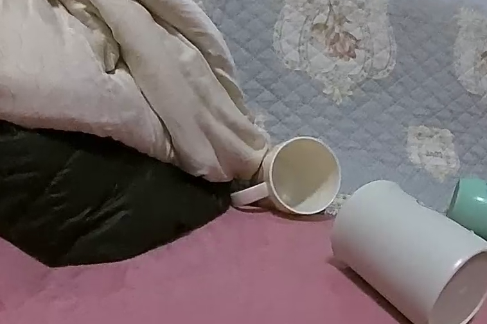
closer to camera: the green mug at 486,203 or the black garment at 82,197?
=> The black garment sits closer.
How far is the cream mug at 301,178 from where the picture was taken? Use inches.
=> Maybe 17.0 in.
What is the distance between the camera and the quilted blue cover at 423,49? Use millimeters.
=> I'd say 569 mm.
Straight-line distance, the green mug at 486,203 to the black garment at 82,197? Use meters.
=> They're about 0.420 m apart.
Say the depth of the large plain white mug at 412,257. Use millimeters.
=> The camera is 253 mm from the large plain white mug at 412,257.
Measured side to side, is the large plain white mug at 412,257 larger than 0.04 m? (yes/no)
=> Yes
